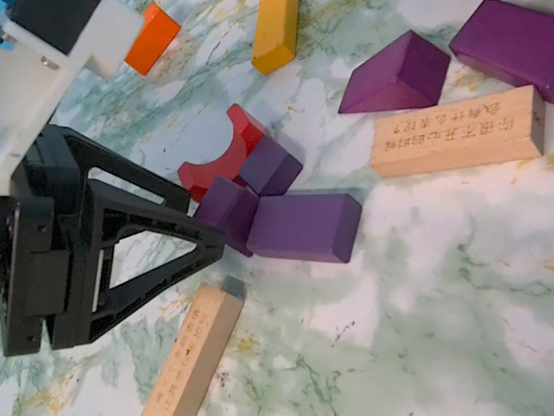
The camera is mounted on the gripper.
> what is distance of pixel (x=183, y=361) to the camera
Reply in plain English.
Maybe 27.8 cm.
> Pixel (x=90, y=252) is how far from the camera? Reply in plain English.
Around 22.8 cm.
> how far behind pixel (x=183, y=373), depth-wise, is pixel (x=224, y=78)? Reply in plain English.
12.7 cm, approximately.
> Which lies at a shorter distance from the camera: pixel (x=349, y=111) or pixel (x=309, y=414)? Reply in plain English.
Pixel (x=309, y=414).
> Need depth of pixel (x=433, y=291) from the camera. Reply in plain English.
Its depth is about 22.3 cm.
